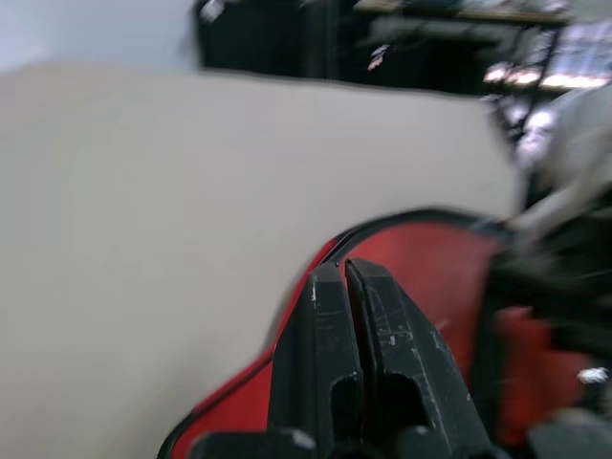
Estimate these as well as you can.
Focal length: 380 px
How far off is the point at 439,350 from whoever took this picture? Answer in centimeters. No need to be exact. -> 6 centimeters
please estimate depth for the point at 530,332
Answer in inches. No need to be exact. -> 6 inches
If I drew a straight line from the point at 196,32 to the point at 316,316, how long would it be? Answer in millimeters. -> 1169 millimeters
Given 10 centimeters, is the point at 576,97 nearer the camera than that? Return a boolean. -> False
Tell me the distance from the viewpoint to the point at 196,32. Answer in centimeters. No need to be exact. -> 104 centimeters
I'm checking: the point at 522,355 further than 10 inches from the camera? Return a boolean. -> False
